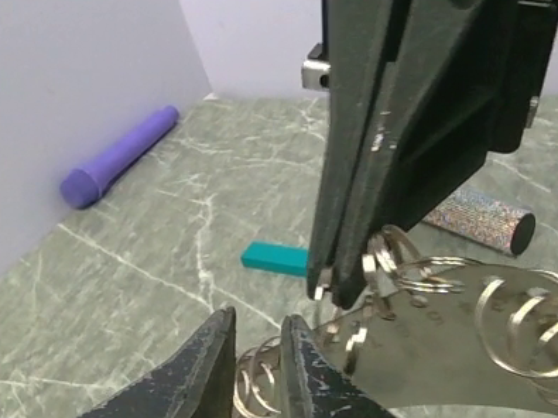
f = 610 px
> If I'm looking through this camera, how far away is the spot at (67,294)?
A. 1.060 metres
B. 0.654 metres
B
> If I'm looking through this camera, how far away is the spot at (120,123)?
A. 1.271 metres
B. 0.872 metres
B
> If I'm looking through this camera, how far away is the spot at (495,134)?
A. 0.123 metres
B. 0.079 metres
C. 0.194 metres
C
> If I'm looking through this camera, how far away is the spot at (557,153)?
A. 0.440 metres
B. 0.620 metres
B
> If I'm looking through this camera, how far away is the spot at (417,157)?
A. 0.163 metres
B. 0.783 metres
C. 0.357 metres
A
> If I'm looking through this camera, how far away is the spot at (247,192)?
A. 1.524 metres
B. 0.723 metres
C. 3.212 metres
B
